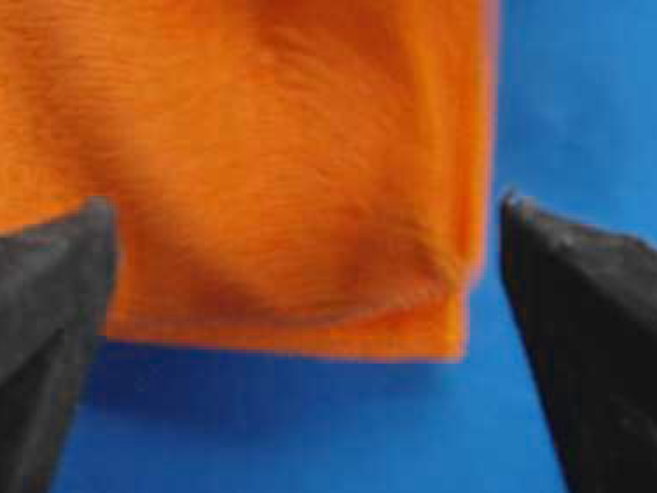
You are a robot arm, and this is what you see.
What depth would a depth sensor at the camera report for the spot at pixel (x=318, y=201)?

210 mm.

Depth to the towel seen at (x=180, y=37), please.

220 mm.

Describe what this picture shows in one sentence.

Two dark gripper fingers are on either side of the corner of a folded orange cloth on a blue surface.

I need to know: is the spot at pixel (x=123, y=313) over 100 mm from the camera? Return a boolean.

True

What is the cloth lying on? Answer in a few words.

a blue surface

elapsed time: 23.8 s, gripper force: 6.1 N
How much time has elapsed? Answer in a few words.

23.8 s

Estimate how far the towel seen at (x=180, y=37) lies from the spot at pixel (x=123, y=313) in the physical scene.

57 mm.

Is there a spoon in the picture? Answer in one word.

No

